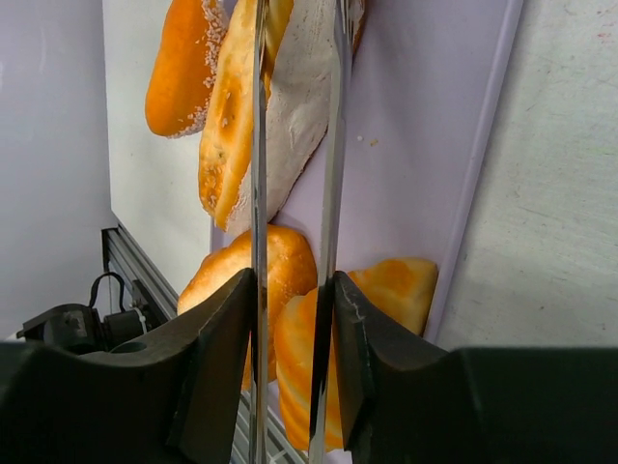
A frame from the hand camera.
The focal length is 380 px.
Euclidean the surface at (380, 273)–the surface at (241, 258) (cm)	9.8
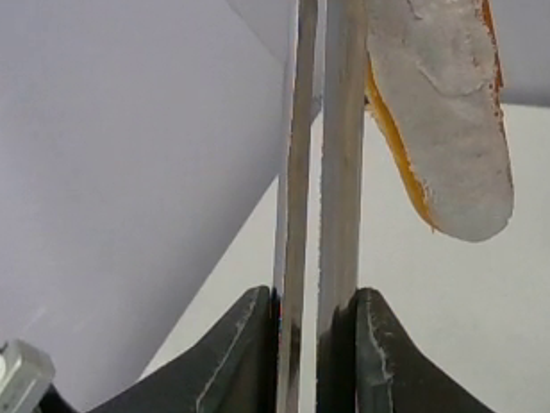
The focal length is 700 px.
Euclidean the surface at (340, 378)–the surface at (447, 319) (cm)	56.8
